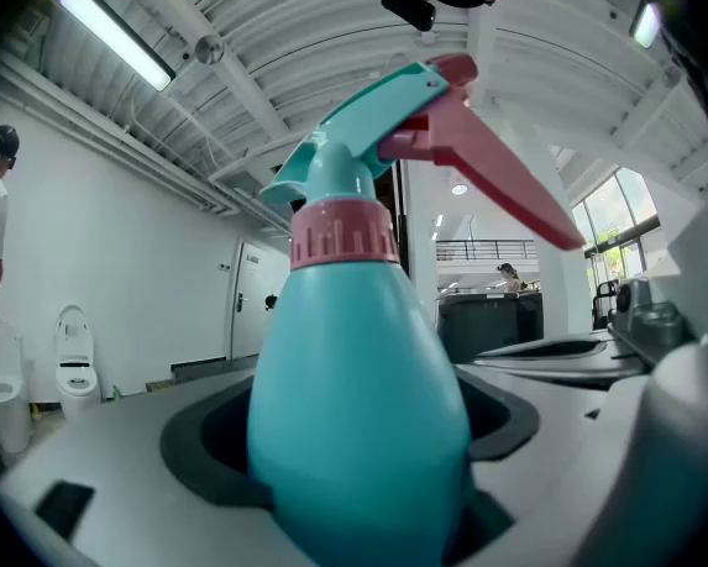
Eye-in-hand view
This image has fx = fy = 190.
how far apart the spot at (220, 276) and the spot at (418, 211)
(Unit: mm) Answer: About 2865 mm.
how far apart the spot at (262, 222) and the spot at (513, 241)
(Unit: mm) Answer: About 8287 mm.
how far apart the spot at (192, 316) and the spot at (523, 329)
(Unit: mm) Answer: About 3582 mm.
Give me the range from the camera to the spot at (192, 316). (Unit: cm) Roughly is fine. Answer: Roughly 208 cm from the viewpoint.
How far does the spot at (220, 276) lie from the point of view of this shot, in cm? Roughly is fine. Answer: That's 254 cm.
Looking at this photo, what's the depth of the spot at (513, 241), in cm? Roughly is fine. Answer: 573 cm or so.
